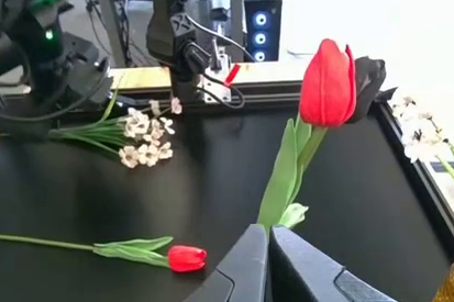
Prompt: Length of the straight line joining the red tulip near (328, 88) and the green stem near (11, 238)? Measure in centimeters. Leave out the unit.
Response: 49.4

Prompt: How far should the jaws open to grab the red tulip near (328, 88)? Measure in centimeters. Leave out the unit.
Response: 2.8

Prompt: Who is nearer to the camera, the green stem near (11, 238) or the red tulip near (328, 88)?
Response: red tulip

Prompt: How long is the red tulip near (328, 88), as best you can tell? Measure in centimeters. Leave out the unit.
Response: 4.4

